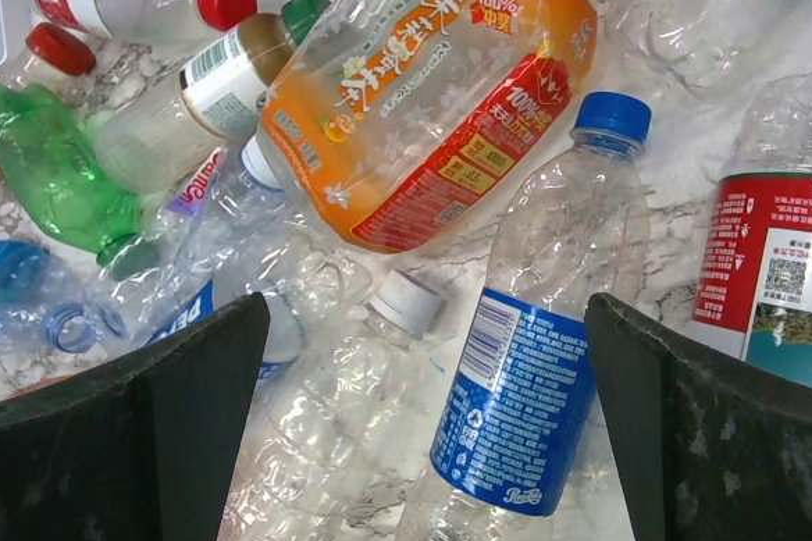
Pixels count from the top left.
Q1. The gripper tips — how far from the orange juice bottle in centimeters? No need to be exact. Tell me briefly.
A1. About 12 cm.

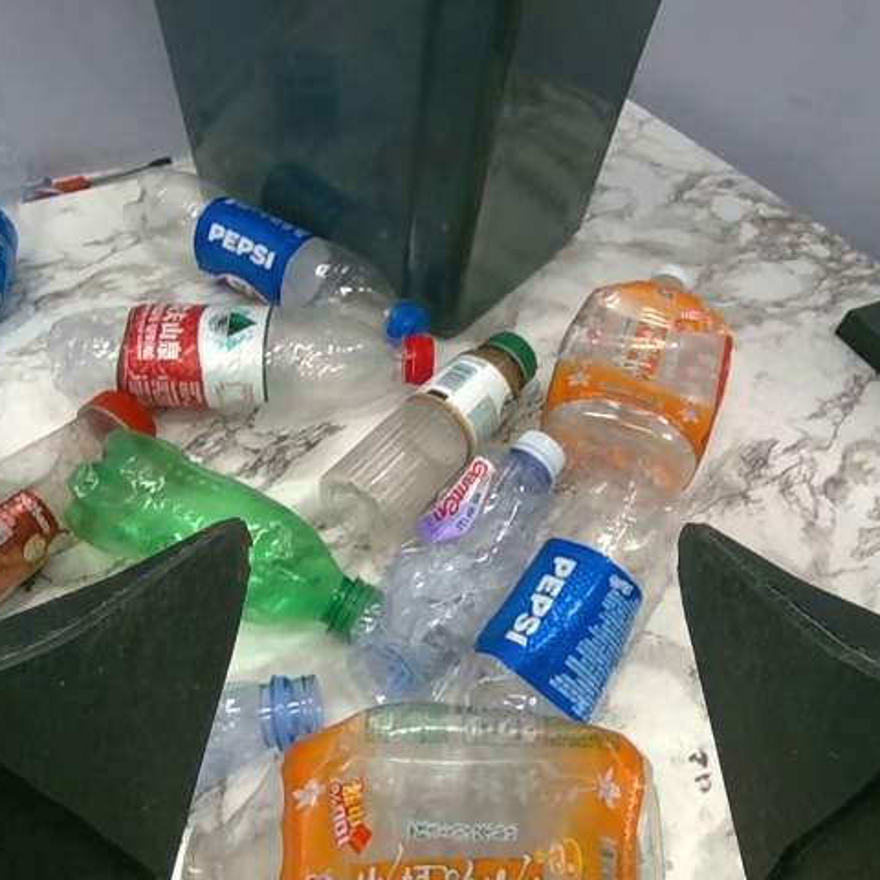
Q2. The gripper tips — how far from the blue label at column 560, row 631 in centimeters? No need to be exact. Tell me briefly.
A2. About 21 cm.

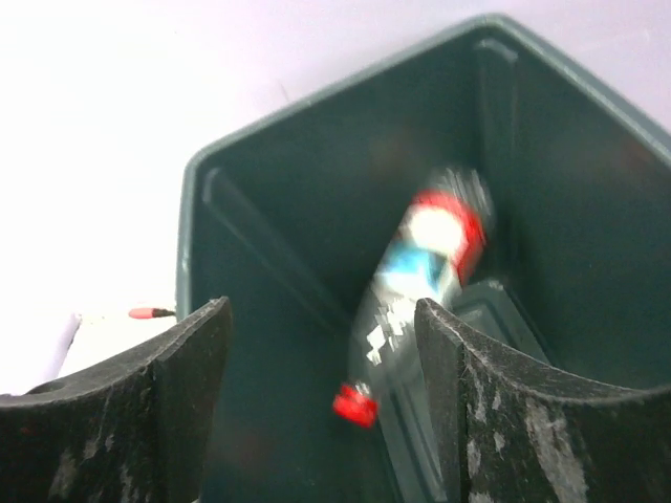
Q3. The gripper tips — how far from the bin at column 295, row 201 in centimeters? No need to be exact. Tell me briefly.
A3. About 24 cm.

